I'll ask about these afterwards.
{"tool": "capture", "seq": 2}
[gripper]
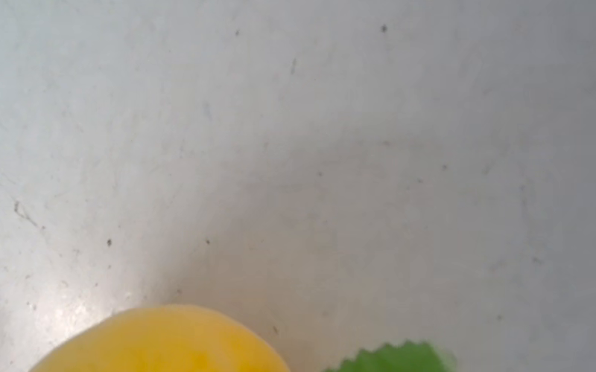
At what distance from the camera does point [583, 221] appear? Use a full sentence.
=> Point [583, 221] is at a depth of 0.106 m.
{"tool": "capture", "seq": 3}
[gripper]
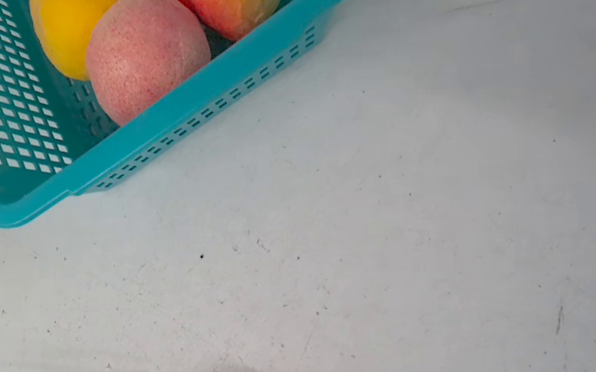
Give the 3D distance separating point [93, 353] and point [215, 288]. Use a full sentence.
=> The 3D distance between point [93, 353] and point [215, 288] comes to 0.103 m.
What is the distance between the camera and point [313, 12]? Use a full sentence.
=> From where the picture was taken, point [313, 12] is about 0.247 m away.
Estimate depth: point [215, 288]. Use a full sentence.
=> Point [215, 288] has a depth from the camera of 0.331 m.
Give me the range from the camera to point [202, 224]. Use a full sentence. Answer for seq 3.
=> The camera's distance to point [202, 224] comes out to 0.341 m.
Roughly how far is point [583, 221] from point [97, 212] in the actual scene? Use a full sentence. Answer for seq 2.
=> The distance from point [583, 221] to point [97, 212] is 0.099 m.
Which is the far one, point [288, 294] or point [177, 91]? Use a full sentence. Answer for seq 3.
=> Of point [288, 294] and point [177, 91], the one farther from the camera is point [288, 294].
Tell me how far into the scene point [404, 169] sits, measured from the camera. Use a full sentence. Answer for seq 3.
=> Point [404, 169] appears at a camera distance of 0.331 m.
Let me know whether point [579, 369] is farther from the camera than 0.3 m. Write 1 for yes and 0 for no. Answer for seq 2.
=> 0
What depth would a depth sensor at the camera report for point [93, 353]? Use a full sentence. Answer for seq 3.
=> Point [93, 353] is at a depth of 0.332 m.
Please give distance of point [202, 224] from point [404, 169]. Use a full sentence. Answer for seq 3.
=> A straight line from point [202, 224] to point [404, 169] would be 0.132 m long.
